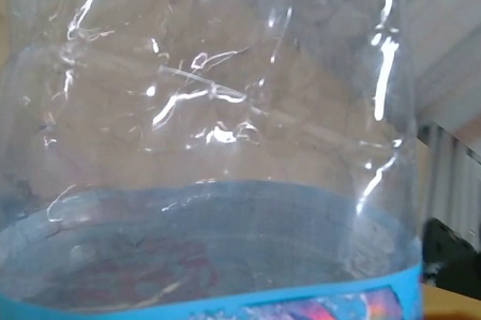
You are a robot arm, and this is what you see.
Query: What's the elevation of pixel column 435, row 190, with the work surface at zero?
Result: 0.000 metres
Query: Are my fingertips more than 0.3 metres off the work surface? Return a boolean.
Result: false
